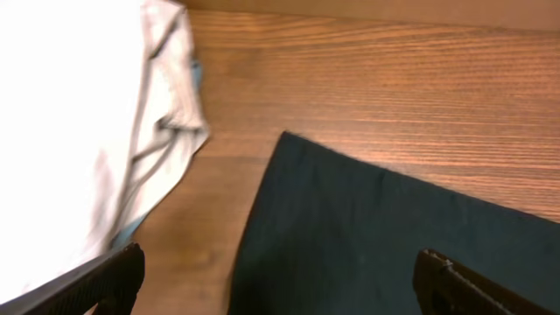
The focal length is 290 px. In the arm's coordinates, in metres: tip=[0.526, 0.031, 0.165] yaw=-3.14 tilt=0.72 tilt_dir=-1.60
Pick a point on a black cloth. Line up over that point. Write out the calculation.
Black cloth: pixel (346, 217)
Where the gripper would land: (273, 243)
Offset right in the picture ≈ 0.068 m
Offset up in the picture ≈ 0.024 m
Picture right, in the arm's axes = (cos(yaw), sin(yaw)) = (cos(-3.14), sin(-3.14)) = (-1.000, -0.002)
Picture up, in the arm's axes = (-sin(yaw), cos(yaw)) = (0.002, -1.000)
Move = offset right * picture right + offset up * picture up = 0.068 * (-1.000, -0.002) + 0.024 * (0.002, -1.000) = (-0.068, -0.024) m
New position = tip + move = (0.526, 0.031) + (-0.068, -0.024) = (0.458, 0.007) m
Distance to move = sqrt((-0.068)^2 + (-0.024)^2) = 0.072 m
Lined up before the move (within 0.02 m)? 0.072 >= 0.02, so no
